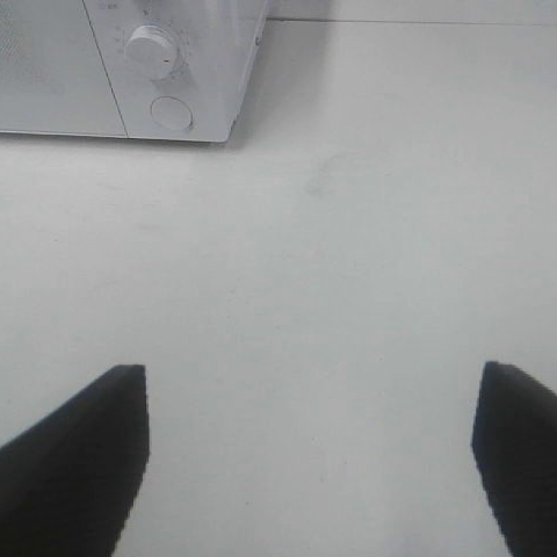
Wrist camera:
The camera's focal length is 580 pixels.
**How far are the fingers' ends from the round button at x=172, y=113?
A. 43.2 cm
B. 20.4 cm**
A

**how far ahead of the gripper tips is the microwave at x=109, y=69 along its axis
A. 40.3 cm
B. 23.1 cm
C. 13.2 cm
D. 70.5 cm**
A

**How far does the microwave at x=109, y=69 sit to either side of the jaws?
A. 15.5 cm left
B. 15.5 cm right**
A

